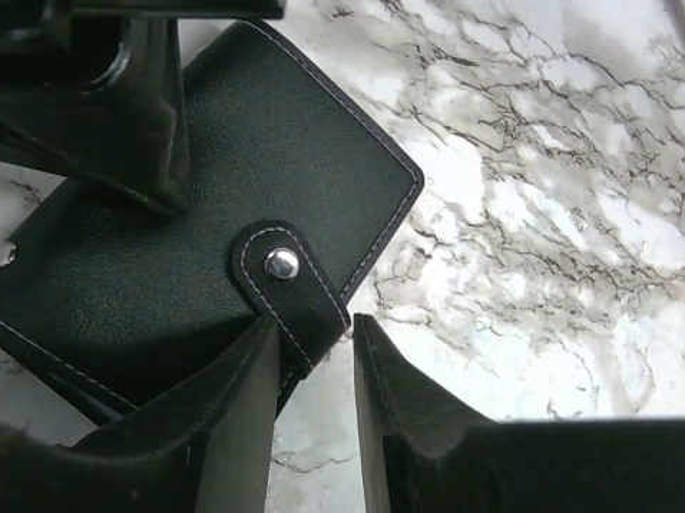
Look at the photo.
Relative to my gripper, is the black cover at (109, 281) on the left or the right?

left

